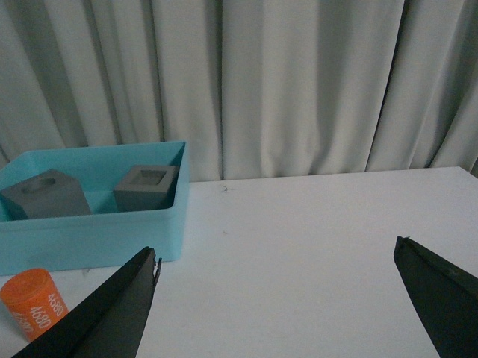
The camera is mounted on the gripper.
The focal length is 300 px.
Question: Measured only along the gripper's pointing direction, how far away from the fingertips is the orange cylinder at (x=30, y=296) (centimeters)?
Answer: 13.3 centimeters.

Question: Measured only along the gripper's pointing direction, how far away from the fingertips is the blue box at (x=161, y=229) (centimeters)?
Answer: 25.1 centimeters.

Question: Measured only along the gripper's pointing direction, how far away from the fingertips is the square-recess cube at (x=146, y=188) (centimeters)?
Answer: 33.4 centimeters.

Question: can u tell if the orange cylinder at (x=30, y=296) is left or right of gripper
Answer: Left.

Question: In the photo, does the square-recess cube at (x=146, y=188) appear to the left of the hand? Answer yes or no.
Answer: Yes.

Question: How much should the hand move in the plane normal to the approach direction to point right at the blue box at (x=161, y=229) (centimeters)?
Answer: 11.7 centimeters left; 19.5 centimeters down.

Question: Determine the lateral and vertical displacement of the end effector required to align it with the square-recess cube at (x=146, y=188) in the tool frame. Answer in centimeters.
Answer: 15.8 centimeters left; 17.8 centimeters down.

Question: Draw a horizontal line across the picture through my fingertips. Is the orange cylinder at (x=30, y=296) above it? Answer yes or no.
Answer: No.

